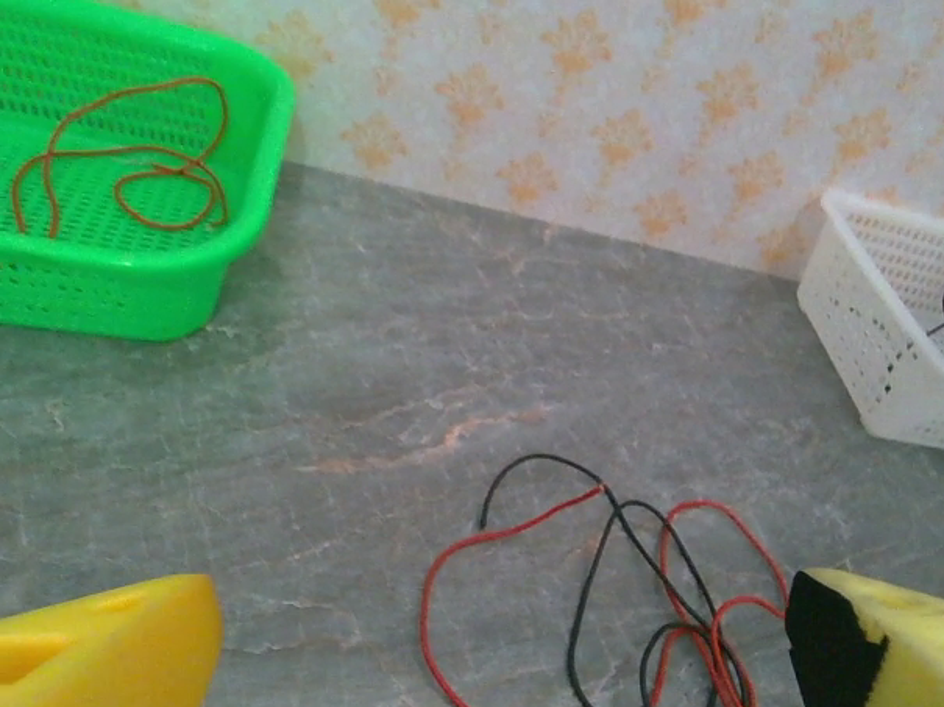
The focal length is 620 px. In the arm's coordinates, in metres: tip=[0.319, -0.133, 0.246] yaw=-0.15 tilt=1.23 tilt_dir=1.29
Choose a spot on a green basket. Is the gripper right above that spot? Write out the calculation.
Green basket: pixel (116, 277)
Going straight down, the gripper lands: below the image
Gap right in the image ~ -0.155 m
Gap up in the image ~ 0.217 m
Image right, in the arm's axes = (cos(yaw), sin(yaw)) = (cos(-0.15), sin(-0.15)) = (0.989, -0.149)
Image up, in the arm's axes = (-sin(yaw), cos(yaw)) = (0.149, 0.989)
Move = gap right * image right + gap up * image up = -0.155 * (0.989, -0.149) + 0.217 * (0.149, 0.989) = (-0.121, 0.238) m
Target = tip + move = (0.319, -0.133) + (-0.121, 0.238) = (0.198, 0.105) m
Distance to move = sqrt((-0.121)**2 + 0.238**2) = 0.267 m
Lined up (within 0.02 m)? 0.267 >= 0.02, so no
